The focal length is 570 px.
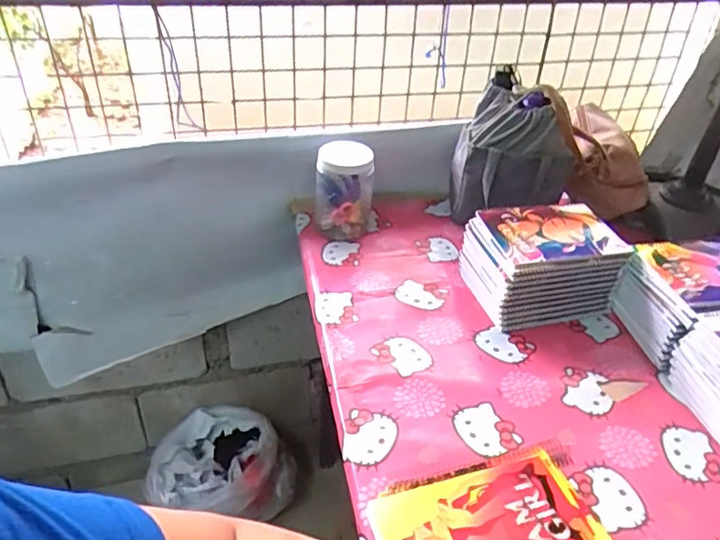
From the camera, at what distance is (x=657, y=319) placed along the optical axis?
0.83m

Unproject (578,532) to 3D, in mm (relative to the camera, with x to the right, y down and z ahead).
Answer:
(214, 257, 557)

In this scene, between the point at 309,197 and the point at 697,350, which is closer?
the point at 697,350

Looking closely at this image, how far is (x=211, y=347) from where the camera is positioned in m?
1.25

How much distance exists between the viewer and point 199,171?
1037 millimetres

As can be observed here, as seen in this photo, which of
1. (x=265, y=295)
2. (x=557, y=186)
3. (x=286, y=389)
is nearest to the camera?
(x=557, y=186)

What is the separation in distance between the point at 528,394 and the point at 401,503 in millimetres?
281

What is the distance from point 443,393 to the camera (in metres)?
0.76

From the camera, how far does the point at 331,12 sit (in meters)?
1.00

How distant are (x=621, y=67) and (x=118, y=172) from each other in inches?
40.01

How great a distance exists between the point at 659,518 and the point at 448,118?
80.3 centimetres

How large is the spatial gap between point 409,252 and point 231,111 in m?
0.41

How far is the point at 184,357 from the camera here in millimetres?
1218

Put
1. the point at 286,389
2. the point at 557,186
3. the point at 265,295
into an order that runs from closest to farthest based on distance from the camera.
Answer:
the point at 557,186
the point at 265,295
the point at 286,389

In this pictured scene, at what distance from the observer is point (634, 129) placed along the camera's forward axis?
4.223 ft

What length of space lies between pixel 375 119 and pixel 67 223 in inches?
23.55

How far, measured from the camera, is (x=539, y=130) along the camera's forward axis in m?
1.01

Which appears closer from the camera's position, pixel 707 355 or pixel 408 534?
pixel 408 534

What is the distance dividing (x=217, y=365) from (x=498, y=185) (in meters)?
0.72

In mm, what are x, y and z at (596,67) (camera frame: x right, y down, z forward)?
(488, -418, 1172)

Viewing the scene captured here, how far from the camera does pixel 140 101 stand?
0.97 meters

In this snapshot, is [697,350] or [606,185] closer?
[697,350]

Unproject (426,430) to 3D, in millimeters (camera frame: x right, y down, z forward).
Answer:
(85, 203, 717)
